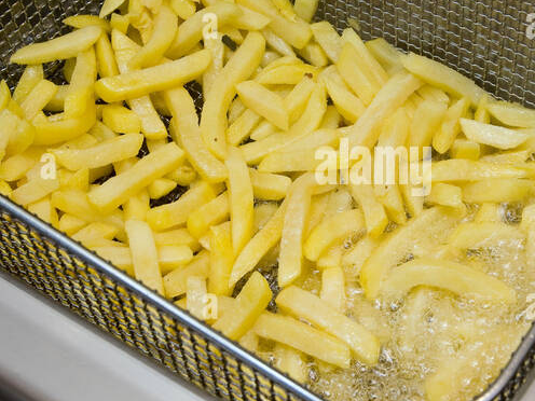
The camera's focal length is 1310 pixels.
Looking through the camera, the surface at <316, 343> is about 22.8 inches away.
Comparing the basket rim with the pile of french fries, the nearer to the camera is the basket rim.
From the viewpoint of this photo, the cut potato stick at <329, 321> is 23.1 inches away.
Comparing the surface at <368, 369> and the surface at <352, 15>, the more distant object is the surface at <352, 15>.
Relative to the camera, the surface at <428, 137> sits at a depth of 26.1 inches.
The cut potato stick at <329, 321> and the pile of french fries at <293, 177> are 4.5 inches apart.
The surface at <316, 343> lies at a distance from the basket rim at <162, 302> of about 3.6 inches.
